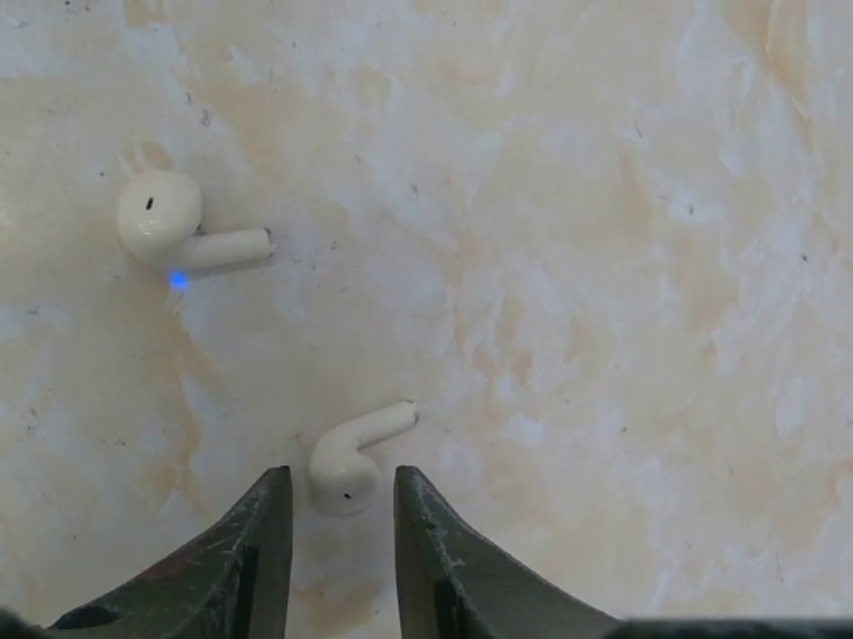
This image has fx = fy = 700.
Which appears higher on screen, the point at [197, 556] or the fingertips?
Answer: the fingertips
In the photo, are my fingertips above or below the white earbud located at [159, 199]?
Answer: below
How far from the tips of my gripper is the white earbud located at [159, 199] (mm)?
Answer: 68
